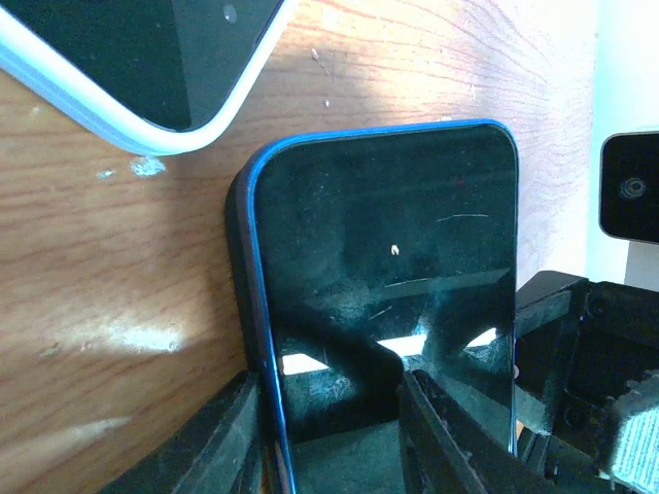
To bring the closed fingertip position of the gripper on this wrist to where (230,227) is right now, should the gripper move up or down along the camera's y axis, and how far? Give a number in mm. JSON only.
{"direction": "up", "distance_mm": 39}

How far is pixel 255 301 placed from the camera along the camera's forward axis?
0.272 ft

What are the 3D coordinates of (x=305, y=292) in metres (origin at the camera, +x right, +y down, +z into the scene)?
(-0.004, 0.009, 0.086)

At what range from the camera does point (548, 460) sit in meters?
0.362

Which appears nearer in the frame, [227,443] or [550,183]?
[227,443]

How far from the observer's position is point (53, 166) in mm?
62

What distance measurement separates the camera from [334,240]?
0.284 ft

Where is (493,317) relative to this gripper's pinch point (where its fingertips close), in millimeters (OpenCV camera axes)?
(45, -16, 16)

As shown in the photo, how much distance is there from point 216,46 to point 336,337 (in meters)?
0.062

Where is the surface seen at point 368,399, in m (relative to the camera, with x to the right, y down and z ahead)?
(0.010, 0.036, 0.096)

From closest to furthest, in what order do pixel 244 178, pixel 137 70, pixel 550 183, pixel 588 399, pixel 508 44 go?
pixel 137 70 < pixel 244 178 < pixel 588 399 < pixel 508 44 < pixel 550 183

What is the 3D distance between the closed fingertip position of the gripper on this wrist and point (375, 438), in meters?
0.017

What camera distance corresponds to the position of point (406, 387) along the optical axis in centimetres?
8.6

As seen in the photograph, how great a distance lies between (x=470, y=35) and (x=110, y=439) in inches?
8.04

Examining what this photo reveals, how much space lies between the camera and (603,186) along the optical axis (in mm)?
159

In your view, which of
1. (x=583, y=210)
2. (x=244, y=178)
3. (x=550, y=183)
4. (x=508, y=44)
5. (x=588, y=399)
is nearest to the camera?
(x=244, y=178)

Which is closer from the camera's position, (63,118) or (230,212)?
(63,118)

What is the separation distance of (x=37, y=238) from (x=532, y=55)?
0.309 metres

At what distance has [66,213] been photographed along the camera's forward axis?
0.209 ft

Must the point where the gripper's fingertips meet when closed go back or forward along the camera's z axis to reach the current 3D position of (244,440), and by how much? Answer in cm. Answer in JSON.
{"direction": "back", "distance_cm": 1.8}

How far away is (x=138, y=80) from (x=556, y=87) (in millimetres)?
374

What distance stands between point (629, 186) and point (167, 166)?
0.164 m

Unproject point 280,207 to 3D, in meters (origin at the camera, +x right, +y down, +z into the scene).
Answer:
(-0.009, -0.008, 0.080)

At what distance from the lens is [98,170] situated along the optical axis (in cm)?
6.7

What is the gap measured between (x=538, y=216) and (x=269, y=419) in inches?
11.78

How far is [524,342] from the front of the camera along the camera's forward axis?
16.7 centimetres

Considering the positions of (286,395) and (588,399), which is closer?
(286,395)
